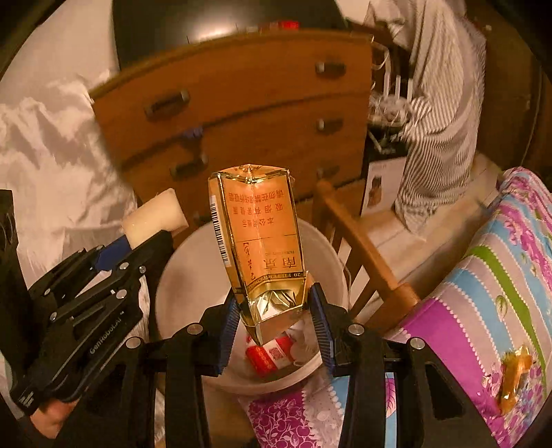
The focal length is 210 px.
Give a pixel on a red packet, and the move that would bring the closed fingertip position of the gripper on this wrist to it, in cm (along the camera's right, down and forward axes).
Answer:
(269, 353), offset (-1.2, 15.2, 17.5)

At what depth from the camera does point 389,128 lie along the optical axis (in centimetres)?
69.2

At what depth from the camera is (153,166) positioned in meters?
0.442

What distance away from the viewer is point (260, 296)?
10.9 centimetres

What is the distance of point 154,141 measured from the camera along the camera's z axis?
0.394m

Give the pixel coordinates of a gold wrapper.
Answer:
(515, 372)

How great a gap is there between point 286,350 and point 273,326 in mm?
246

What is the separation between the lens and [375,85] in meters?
0.796

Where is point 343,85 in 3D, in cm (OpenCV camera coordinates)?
(19.2, -42.9, 47.1)

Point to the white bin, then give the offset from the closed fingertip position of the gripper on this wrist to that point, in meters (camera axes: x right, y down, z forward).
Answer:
[179,286], offset (-0.134, 0.032, 0.137)

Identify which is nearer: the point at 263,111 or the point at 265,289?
the point at 265,289

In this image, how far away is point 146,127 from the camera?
35.8 cm

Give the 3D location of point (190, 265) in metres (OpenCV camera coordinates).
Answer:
(-0.122, 0.042, 0.285)

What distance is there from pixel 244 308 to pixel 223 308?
0.013 meters

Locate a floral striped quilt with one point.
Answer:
(483,293)

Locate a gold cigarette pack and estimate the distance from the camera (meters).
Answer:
(258, 241), 0.108 meters

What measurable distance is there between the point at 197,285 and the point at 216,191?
25.2 cm

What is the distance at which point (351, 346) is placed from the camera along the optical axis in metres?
0.071

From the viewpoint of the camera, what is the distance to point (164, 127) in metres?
0.381

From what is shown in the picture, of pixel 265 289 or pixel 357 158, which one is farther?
pixel 357 158

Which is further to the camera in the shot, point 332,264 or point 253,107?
point 253,107

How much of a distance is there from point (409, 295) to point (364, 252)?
0.092 metres
